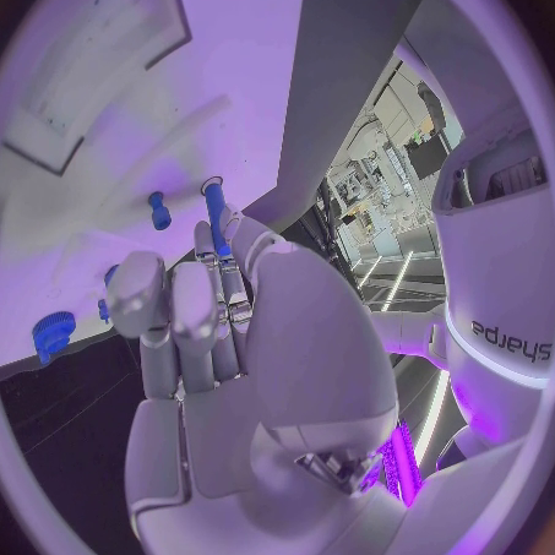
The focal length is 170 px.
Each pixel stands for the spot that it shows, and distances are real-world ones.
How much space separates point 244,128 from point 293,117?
0.178 feet

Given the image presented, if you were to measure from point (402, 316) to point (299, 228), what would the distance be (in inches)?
18.34

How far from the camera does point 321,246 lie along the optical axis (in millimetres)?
688

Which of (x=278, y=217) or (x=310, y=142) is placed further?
(x=278, y=217)

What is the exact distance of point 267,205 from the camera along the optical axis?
293 millimetres

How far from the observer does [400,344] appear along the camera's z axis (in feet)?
1.117

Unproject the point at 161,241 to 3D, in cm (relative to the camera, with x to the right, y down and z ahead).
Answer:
(-12.5, -3.1, 14.9)

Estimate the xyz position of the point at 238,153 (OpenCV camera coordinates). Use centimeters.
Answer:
(-3.4, -8.7, 12.7)

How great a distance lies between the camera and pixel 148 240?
0.425 ft

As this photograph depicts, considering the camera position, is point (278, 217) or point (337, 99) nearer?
point (337, 99)

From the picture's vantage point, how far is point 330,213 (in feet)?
2.063

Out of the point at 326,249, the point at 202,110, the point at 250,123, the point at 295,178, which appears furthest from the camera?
the point at 326,249

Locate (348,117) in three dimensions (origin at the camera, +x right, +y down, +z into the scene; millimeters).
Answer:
(102, -179, 177)

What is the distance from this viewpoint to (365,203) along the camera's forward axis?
111.44 inches

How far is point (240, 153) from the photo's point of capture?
129mm

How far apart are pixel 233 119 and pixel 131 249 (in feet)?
0.421

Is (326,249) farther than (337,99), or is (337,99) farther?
(326,249)

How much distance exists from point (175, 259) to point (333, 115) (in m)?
0.267

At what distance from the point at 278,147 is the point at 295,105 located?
45 millimetres

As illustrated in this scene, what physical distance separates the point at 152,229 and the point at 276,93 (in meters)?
0.139

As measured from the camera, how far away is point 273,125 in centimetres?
12.3

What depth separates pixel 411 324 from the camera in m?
0.334

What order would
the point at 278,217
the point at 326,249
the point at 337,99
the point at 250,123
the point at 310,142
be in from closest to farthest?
the point at 250,123, the point at 337,99, the point at 310,142, the point at 278,217, the point at 326,249
